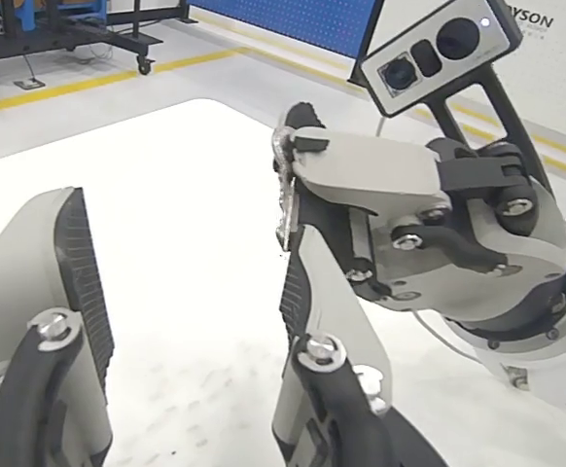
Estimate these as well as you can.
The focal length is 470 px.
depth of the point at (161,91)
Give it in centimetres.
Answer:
about 243.0 cm
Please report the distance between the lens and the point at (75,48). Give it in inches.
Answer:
about 105.0 in
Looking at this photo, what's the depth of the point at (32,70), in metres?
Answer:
about 2.271 m
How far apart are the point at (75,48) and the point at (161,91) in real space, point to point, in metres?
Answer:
about 0.758 m
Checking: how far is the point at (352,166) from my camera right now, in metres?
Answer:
about 0.145 m
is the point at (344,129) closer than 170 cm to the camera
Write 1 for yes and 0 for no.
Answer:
0
